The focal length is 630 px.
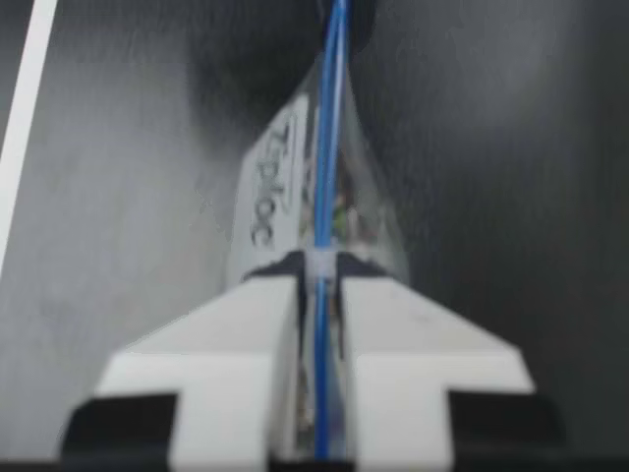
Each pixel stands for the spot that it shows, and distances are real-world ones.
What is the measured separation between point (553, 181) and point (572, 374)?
3.90 inches

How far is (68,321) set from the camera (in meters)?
0.284

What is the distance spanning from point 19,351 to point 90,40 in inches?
6.08

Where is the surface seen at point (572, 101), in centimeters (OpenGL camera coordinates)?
(14.1, 7.8, -33.9)

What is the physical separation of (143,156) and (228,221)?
52 mm

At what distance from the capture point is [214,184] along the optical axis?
12.00 inches

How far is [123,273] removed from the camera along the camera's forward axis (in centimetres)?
29.1

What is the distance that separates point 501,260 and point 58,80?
237mm

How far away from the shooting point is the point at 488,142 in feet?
1.075

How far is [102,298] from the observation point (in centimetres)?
28.8

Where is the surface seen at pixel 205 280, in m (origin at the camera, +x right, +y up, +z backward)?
(-0.050, -0.017, -0.295)

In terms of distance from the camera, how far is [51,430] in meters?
0.274

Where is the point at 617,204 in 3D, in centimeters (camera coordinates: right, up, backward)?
(16.1, 2.2, -33.0)

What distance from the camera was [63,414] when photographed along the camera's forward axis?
276 mm

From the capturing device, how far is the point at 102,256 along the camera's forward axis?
0.292 m

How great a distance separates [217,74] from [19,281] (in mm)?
138

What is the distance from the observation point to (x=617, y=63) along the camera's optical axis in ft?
1.138

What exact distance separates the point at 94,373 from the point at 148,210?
0.079 m
